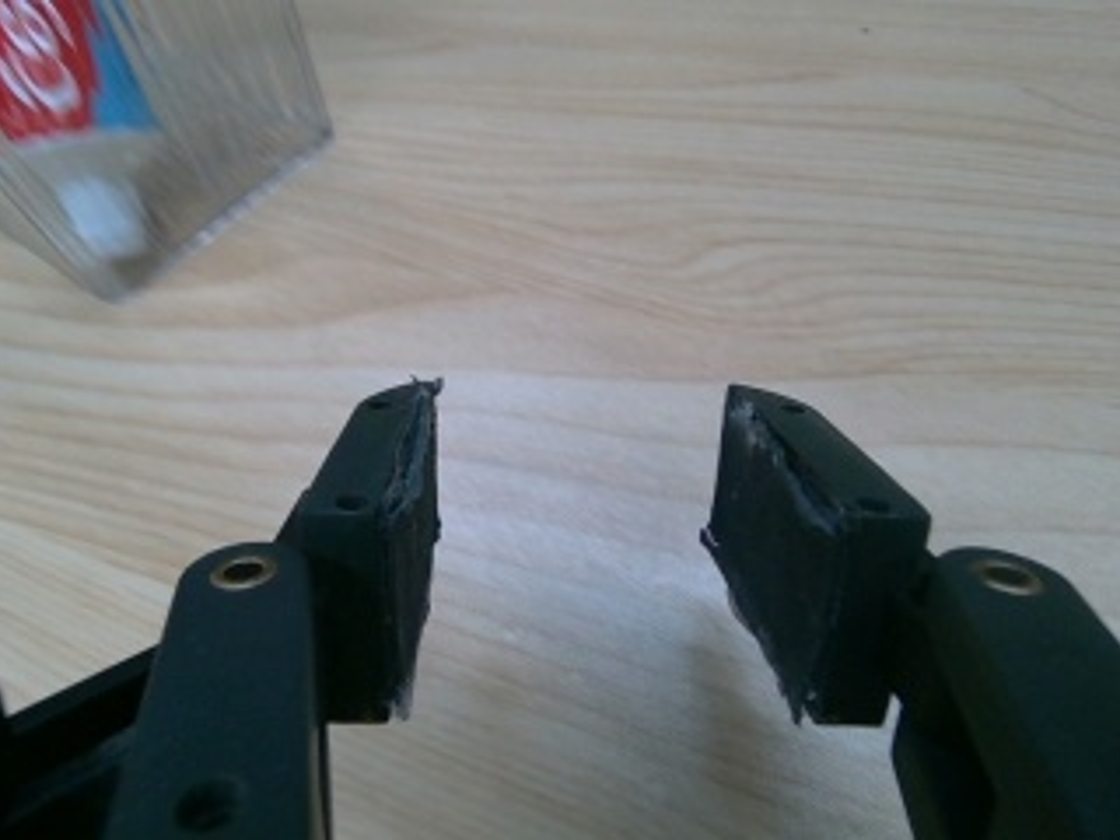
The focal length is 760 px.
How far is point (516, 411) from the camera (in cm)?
15.2
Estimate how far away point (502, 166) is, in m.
0.198
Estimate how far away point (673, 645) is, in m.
0.122
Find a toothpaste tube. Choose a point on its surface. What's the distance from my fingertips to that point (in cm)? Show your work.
Where the fingertips would meet: at (576, 464), depth ≈ 11.2 cm
Toothpaste tube: at (36, 47), depth ≈ 15.6 cm
Ahead = object depth - fingertip depth = 15.6 - 11.2 = 4.4 cm
Right of the fingertips ≈ -10.8 cm
Down from the fingertips ≈ -8.4 cm
Straight-line distance = sqrt(ahead^2 + right^2 + down^2) = sqrt(4.4^2 + (-10.8)^2 + (-8.4)^2) = 14.4 cm
